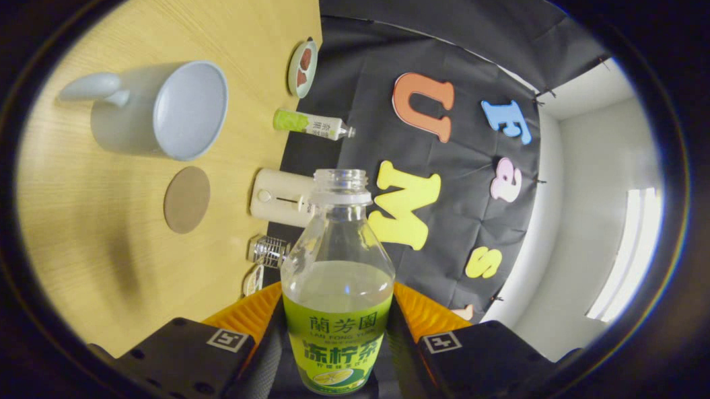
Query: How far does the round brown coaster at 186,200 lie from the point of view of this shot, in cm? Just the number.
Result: 26.5
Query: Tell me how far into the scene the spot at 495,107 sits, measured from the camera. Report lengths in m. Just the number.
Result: 0.821
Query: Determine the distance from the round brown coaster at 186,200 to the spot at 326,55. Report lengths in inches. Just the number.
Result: 29.7
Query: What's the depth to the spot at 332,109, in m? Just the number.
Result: 0.701
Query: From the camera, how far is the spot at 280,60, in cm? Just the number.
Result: 41.6
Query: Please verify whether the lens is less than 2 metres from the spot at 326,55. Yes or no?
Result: yes
